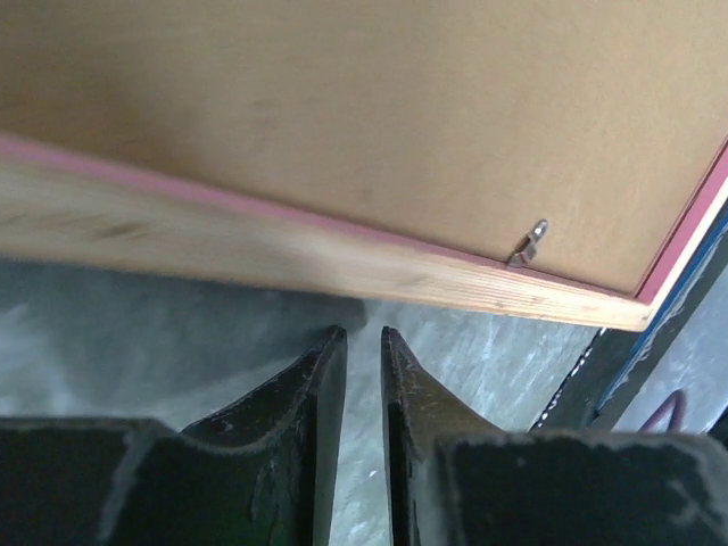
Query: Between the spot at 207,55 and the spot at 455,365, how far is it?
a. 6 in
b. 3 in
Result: a.
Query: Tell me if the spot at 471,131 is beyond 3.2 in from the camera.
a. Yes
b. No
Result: a.
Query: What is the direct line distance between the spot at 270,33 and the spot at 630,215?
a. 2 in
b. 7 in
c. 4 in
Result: b.
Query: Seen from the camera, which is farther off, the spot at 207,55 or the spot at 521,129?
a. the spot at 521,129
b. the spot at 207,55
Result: a.
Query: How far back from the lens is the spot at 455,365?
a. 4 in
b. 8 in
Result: b.
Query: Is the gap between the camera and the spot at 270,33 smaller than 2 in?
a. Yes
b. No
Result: b.
